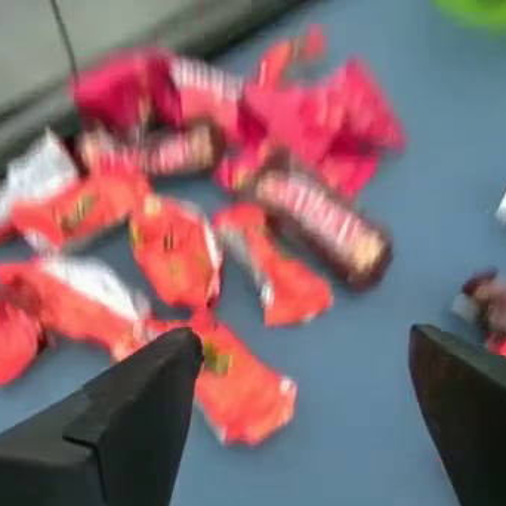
What is the longest measurement of the orange-wrapped candy seen at 62,222? Round it.

Roughly 7 cm.

Of the two, the orange foil-wrapped sweet seen at 3,333 and the orange-wrapped candy seen at 62,222, which is closest to the camera?

The orange foil-wrapped sweet.

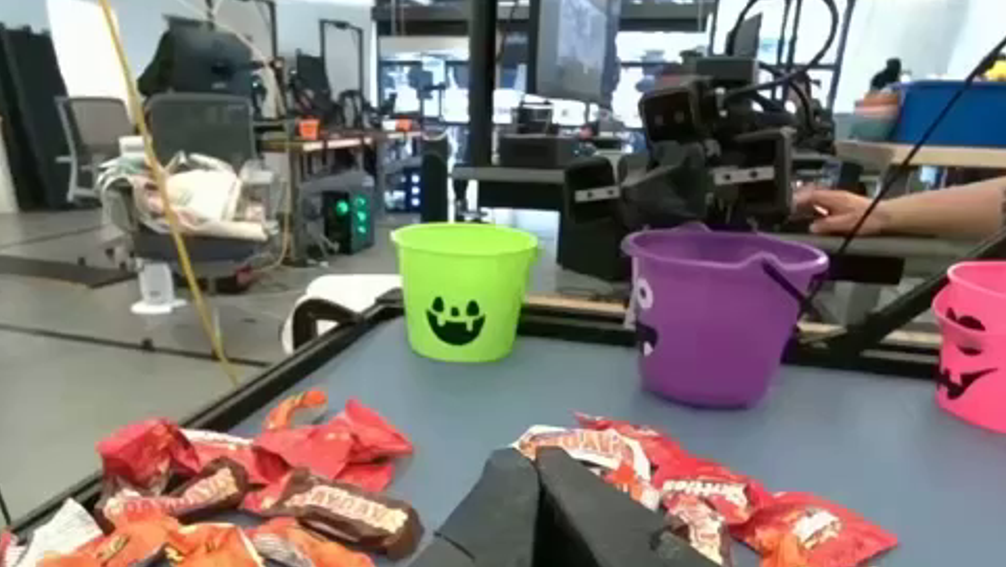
Of the two, the orange-wrapped candy seen at 208,551 and the green basket seen at 465,260, which is closest to the camera?

The orange-wrapped candy.

